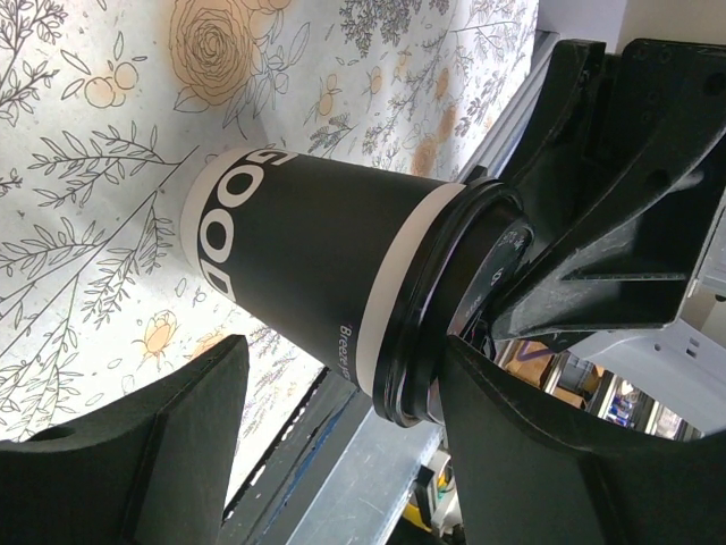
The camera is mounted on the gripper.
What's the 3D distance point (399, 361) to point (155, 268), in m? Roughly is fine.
0.11 m
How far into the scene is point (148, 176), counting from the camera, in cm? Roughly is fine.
17 cm
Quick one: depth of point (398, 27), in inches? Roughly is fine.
11 in
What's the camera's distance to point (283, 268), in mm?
157 mm
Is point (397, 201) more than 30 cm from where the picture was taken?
no
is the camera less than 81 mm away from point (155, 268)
no
